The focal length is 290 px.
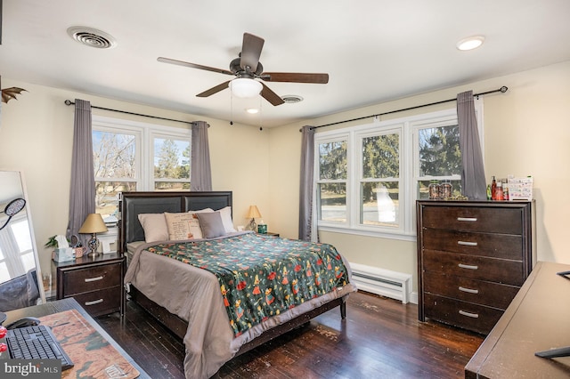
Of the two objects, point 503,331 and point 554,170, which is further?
point 554,170

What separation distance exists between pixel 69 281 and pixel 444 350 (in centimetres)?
358

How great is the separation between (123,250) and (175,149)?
164cm

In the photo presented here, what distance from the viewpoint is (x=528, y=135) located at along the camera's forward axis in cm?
295

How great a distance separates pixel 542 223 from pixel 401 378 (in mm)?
2100

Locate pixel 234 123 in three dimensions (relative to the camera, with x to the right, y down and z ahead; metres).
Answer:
(-0.88, -1.16, 5.09)

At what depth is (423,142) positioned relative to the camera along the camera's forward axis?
3729mm

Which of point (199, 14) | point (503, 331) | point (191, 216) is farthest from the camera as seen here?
point (191, 216)

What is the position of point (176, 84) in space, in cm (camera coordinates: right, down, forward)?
(-122, -118, 329)

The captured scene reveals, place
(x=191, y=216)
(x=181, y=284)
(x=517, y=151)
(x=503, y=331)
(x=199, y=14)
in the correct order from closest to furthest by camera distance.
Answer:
1. (x=503, y=331)
2. (x=199, y=14)
3. (x=181, y=284)
4. (x=517, y=151)
5. (x=191, y=216)

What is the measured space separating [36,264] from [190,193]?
6.54 feet

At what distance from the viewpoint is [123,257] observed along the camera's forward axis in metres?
3.26

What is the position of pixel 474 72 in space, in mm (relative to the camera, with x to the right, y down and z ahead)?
(1937, -1199, 2982)

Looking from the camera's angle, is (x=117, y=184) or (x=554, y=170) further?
(x=117, y=184)

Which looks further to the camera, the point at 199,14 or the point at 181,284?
the point at 181,284

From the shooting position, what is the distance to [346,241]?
175 inches

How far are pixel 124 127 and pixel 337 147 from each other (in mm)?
3087

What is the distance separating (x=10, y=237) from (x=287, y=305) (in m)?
2.12

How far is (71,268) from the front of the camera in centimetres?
292

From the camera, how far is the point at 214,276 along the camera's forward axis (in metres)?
2.18

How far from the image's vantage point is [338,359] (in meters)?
2.40

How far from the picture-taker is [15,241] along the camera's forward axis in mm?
2102

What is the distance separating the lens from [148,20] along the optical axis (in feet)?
6.72
